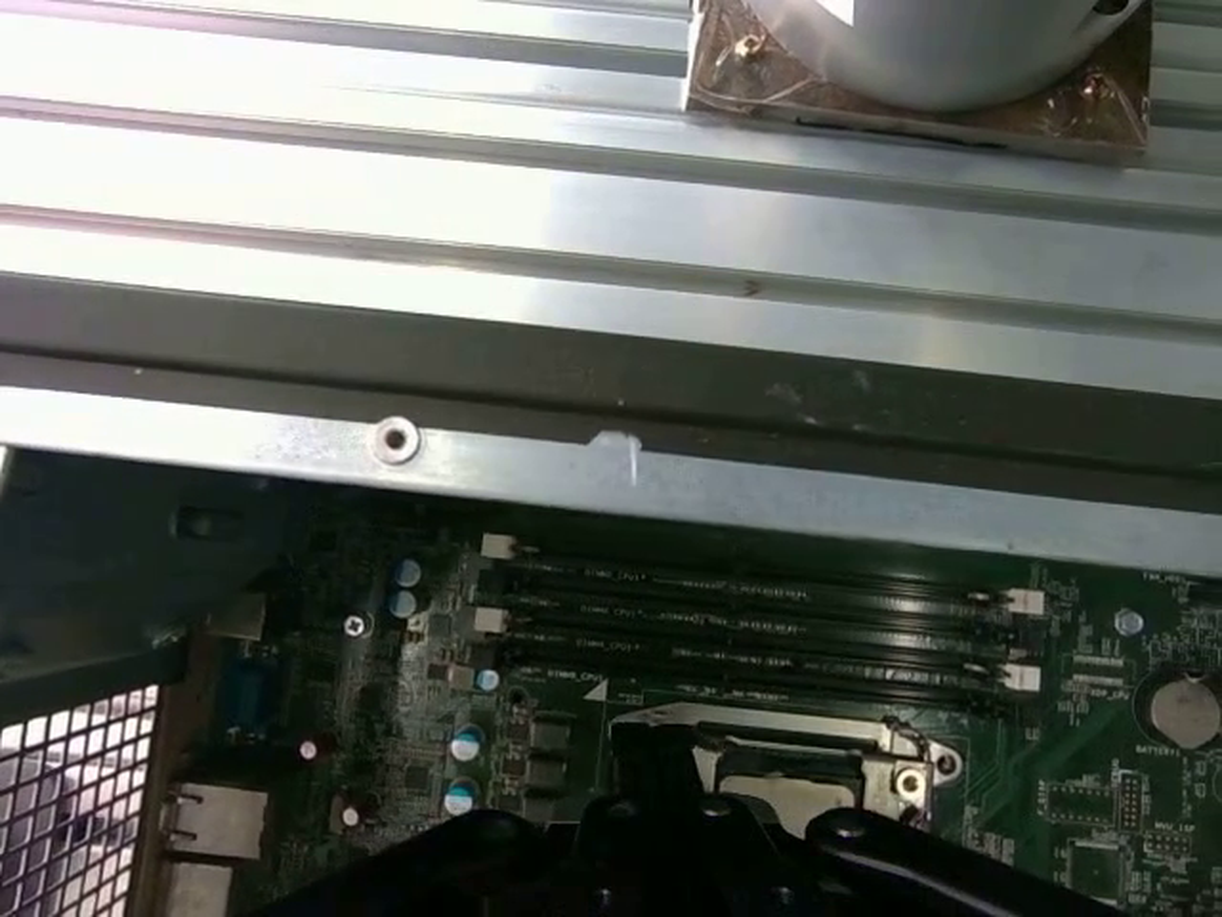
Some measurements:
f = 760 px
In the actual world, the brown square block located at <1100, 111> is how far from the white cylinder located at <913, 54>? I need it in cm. Approx. 7.7 cm.
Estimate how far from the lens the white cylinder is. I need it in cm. Approx. 23.7 cm.
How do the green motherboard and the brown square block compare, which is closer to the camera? The green motherboard.
